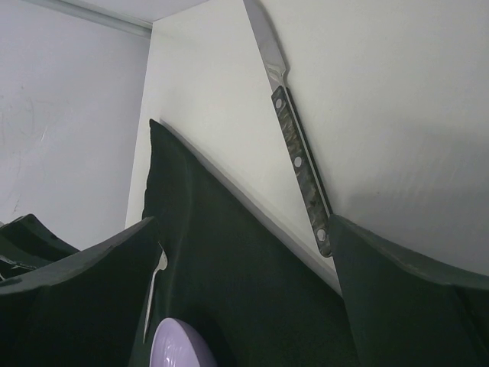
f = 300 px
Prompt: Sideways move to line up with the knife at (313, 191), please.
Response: 4.0 cm to the right

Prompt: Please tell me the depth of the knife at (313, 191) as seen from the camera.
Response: Approximately 16.9 cm

